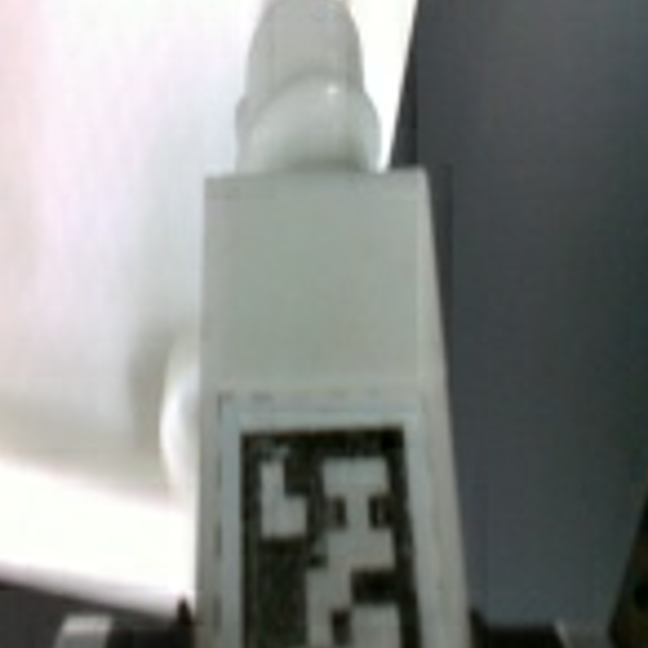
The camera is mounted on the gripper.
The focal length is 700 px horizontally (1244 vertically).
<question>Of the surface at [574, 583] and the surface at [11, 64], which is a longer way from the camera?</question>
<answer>The surface at [574, 583]</answer>
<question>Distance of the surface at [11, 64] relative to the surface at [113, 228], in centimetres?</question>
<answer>About 4.7 cm</answer>
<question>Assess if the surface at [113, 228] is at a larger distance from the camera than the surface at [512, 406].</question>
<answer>No</answer>
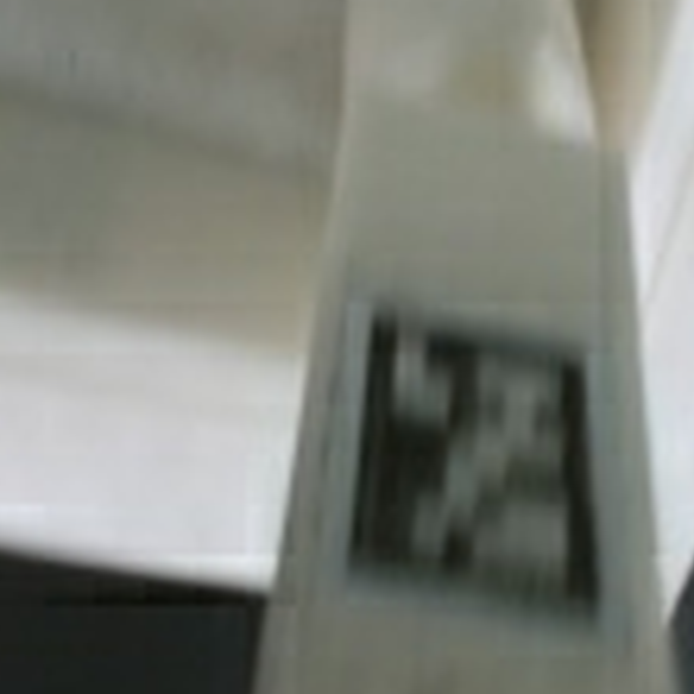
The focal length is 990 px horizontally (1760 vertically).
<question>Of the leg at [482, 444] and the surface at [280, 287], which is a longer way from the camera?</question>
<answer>The surface at [280, 287]</answer>
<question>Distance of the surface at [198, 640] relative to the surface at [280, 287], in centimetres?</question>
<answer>About 7.4 cm</answer>
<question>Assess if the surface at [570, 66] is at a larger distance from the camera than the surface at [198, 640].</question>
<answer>No</answer>
